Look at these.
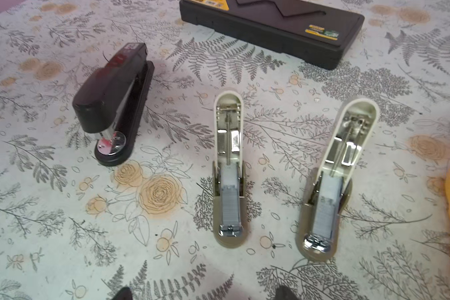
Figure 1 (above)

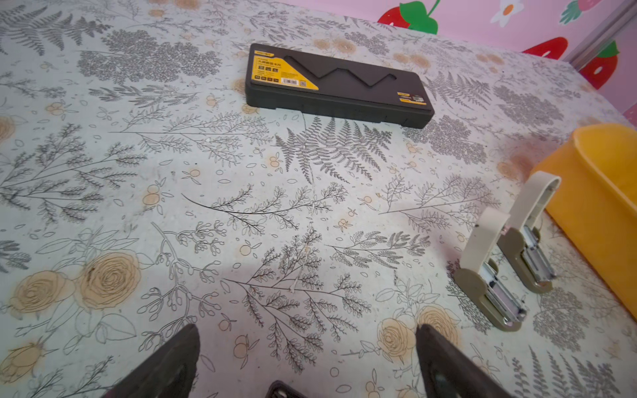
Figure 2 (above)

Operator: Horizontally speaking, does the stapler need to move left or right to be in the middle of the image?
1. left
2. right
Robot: 1
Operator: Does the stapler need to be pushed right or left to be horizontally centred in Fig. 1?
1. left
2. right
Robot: 2
